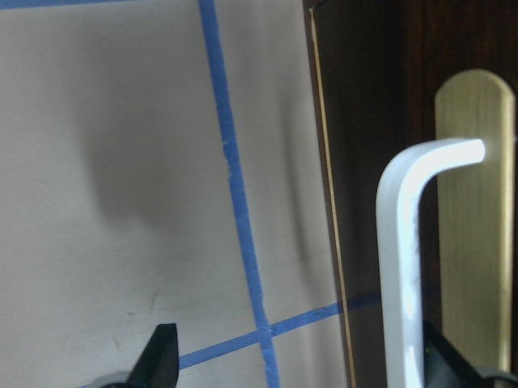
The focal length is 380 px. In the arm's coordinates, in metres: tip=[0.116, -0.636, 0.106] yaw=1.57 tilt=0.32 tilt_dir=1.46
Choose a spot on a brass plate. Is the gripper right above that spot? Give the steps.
Brass plate: at (475, 203)
Going straight down, the gripper lands at: (231, 256)
Gap right in the picture ≈ 0.059 m
Gap up in the picture ≈ 0.056 m
Picture right, in the arm's axes = (cos(yaw), sin(yaw)) = (cos(1.57), sin(1.57)) = (0.001, 1.000)
Picture up, in the arm's axes = (-sin(yaw), cos(yaw)) = (-1.000, 0.001)
Move = gap right * picture right + gap up * picture up = 0.059 * (0.001, 1.000) + 0.056 * (-1.000, 0.001) = (-0.056, 0.059) m
Goal = tip + move = (0.116, -0.636) + (-0.056, 0.059) = (0.060, -0.577) m
Distance to move = sqrt((-0.056)^2 + 0.059^2) = 0.081 m
Lined up (within 0.02 m)? 0.081 >= 0.02, so no
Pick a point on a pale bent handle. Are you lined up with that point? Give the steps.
Pale bent handle: at (401, 267)
Going straight down, the gripper lands at: (231, 256)
Gap right in the picture ≈ 0.027 m
Gap up in the picture ≈ 0.036 m, after correcting for the viewing angle (in raw pixels, the point is below the landing spot)
Picture right, in the arm's axes = (cos(yaw), sin(yaw)) = (cos(1.57), sin(1.57)) = (0.001, 1.000)
Picture up, in the arm's axes = (-sin(yaw), cos(yaw)) = (-1.000, 0.001)
Move = gap right * picture right + gap up * picture up = 0.027 * (0.001, 1.000) + 0.036 * (-1.000, 0.001) = (-0.036, 0.027) m
Goal = tip + move = (0.116, -0.636) + (-0.036, 0.027) = (0.080, -0.609) m
Distance to move = sqrt((-0.036)^2 + 0.027^2) = 0.045 m
Lined up (within 0.02 m)? 0.045 >= 0.02, so no
